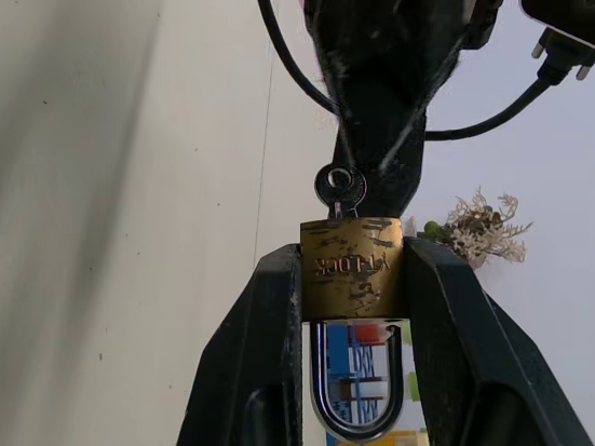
which one is more distant the point at (x=159, y=129) or the point at (x=409, y=191)

point at (x=159, y=129)

which one is more distant the point at (x=276, y=309) or the point at (x=51, y=185)

point at (x=51, y=185)

Could you estimate how far the point at (x=36, y=112) is from the camera? Give it in centimeters. Leave out the unit.

18.4

From the camera, how far is the point at (x=185, y=52)? Give it in centimeters. Leave out the unit.

31.4

The point at (x=8, y=8) is less than 30 cm from camera, true?

Yes.

Kindly provide the distance between the point at (x=8, y=8) and the point at (x=51, y=185). Give it in centimeters. Leave out the unit.

7.6

